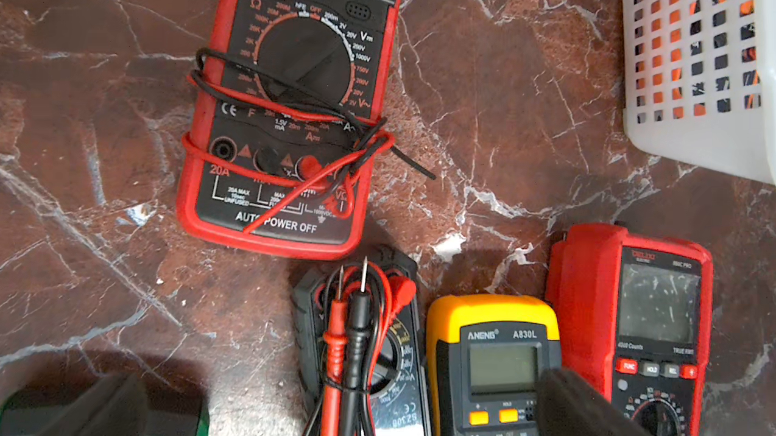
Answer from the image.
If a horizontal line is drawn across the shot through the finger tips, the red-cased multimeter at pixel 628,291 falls above it.
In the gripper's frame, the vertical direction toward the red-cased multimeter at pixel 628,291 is down.
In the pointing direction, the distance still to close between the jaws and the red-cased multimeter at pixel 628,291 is 107 millimeters.
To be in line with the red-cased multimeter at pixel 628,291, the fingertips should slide 158 millimeters to the right.
